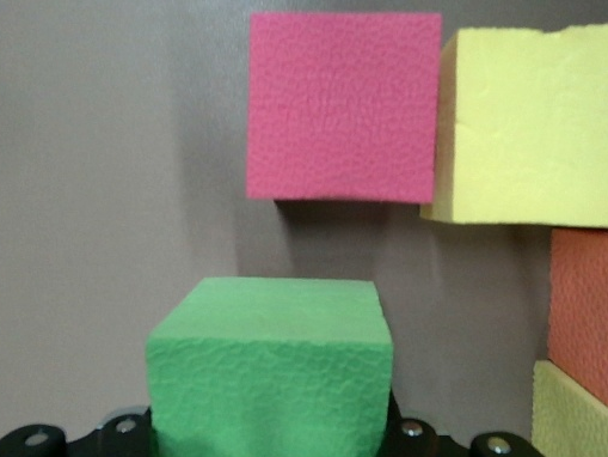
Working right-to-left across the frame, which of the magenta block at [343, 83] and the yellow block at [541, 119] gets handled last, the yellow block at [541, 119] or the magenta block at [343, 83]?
the magenta block
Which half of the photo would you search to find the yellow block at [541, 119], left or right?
right
